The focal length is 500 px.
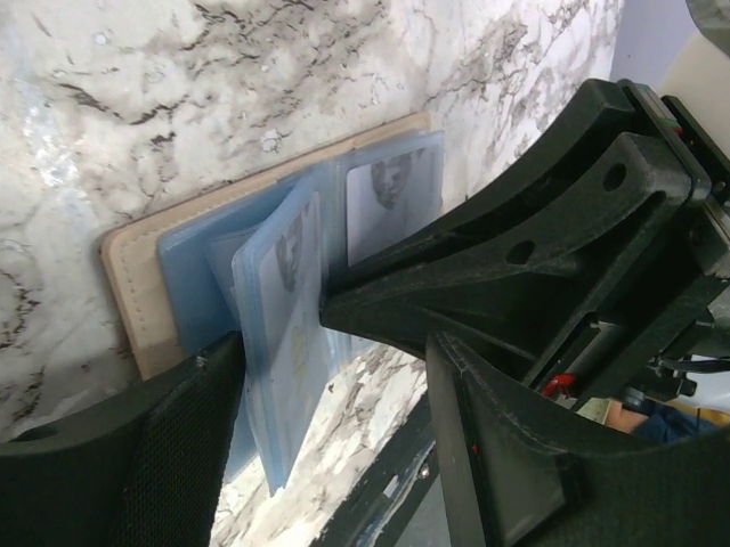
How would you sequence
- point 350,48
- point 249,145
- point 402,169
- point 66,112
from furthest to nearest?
point 402,169 > point 350,48 > point 249,145 > point 66,112

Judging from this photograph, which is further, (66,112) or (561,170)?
(561,170)

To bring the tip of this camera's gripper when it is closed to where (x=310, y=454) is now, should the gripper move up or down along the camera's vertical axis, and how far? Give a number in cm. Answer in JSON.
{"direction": "down", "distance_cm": 6.6}

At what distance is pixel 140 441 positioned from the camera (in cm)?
7.6

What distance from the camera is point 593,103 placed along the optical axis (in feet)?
0.482

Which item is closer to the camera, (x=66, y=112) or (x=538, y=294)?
(x=66, y=112)

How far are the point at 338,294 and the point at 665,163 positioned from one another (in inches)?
4.41

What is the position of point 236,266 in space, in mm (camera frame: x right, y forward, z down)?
(-32, 124, -2)

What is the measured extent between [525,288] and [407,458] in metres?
0.232

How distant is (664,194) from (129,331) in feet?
0.456

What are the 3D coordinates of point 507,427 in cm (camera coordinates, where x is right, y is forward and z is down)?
(2.2, 7.6, 2.4)

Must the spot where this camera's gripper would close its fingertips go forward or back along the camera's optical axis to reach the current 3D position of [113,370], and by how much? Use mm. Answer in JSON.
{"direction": "back", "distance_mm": 19}

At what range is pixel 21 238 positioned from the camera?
0.103 m

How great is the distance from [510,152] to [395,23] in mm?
181

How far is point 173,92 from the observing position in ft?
0.402

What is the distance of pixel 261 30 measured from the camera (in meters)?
0.140

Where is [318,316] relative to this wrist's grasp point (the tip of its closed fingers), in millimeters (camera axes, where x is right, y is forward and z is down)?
(-9, 38, -4)

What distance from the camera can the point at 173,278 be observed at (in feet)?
0.428

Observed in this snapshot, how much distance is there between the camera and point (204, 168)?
0.137m

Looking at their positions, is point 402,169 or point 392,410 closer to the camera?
point 402,169

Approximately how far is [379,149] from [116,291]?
0.109 meters

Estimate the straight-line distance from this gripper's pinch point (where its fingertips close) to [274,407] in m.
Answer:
0.028

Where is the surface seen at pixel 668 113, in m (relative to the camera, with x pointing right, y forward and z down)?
(0.090, 0.146, -0.047)

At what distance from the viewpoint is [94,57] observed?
10.5 centimetres

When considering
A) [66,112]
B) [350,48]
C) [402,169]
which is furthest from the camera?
[402,169]

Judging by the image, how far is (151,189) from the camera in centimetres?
12.5

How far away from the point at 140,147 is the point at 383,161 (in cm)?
9.5
